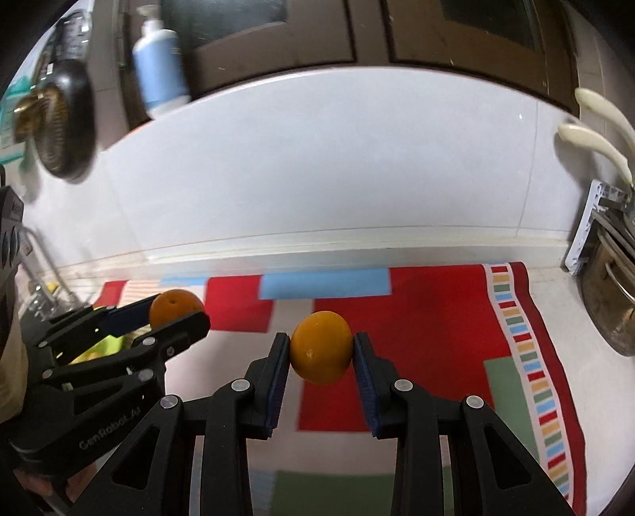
the dark orange near <175, 308> z distance from camera: 14 centimeters.
nearest pick (the lighter orange near <321, 347>, pixel <168, 226>): The lighter orange near <321, 347>.
the cloth near <436, 318> depth estimate: 24 centimeters.
camera-to-pixel <426, 171> distance: 23 centimeters.
estimated depth of pixel <453, 380>: 18 centimeters.
